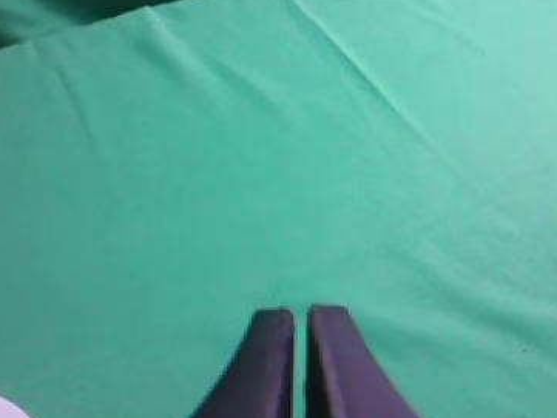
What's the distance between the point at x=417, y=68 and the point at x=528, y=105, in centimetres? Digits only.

9.6

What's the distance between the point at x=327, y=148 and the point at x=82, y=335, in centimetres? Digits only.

21.7

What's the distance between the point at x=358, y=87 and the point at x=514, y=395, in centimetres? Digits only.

28.6

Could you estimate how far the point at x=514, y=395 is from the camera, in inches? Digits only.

15.9

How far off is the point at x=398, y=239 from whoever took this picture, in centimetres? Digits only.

48.6

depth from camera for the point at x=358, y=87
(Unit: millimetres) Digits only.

605

